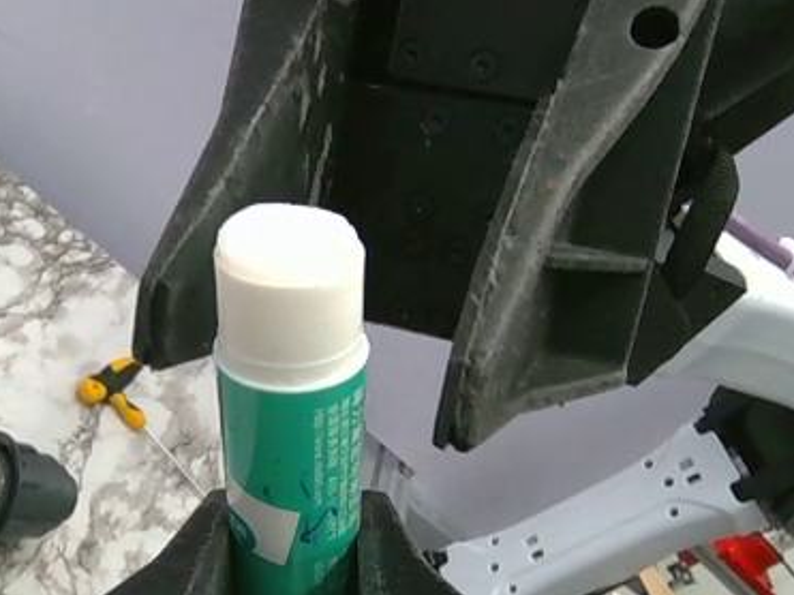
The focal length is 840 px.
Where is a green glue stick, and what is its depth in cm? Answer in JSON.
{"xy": [292, 352], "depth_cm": 9.7}
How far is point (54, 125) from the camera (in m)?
0.745
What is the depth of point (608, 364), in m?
0.162
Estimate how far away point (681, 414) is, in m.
0.810
